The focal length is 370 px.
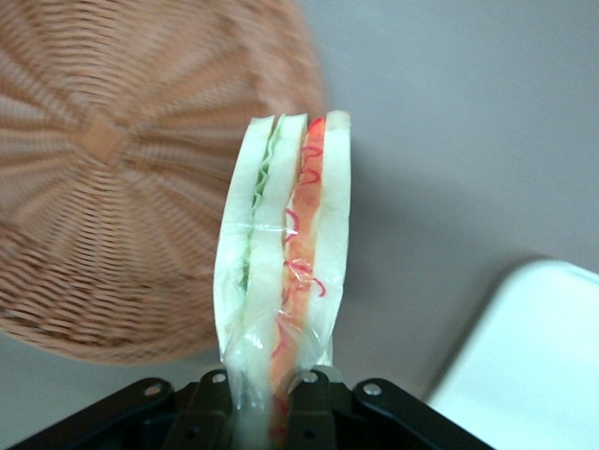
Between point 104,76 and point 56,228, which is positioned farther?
point 56,228

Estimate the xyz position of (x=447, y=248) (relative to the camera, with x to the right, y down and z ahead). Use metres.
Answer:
(0.105, 0.016, 0.262)

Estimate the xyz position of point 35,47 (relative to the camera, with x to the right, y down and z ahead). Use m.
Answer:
(-0.165, -0.111, 0.236)

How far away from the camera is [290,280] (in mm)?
128

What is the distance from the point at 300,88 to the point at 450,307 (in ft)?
0.625

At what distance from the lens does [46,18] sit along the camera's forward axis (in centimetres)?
23.0

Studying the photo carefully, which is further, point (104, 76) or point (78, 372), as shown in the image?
point (78, 372)

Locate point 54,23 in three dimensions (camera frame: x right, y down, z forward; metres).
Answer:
(-0.150, -0.123, 0.230)

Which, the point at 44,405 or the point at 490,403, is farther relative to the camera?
the point at 44,405

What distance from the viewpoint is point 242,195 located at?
0.146 meters

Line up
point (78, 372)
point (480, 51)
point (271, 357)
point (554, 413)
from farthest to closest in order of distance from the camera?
point (78, 372) → point (554, 413) → point (480, 51) → point (271, 357)

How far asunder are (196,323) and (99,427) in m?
0.152

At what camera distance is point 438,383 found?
294 millimetres

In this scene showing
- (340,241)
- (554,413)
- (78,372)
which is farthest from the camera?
(78,372)

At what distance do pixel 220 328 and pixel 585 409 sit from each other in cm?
31.9

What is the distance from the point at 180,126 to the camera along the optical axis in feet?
0.783

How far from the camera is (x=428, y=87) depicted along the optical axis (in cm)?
23.3

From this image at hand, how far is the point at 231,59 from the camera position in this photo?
22.3 centimetres

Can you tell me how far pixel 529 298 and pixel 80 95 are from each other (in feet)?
1.109

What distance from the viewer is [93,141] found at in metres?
0.249

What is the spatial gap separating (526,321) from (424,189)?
0.129m

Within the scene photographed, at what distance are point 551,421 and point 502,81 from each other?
26.7 cm

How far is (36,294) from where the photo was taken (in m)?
0.268
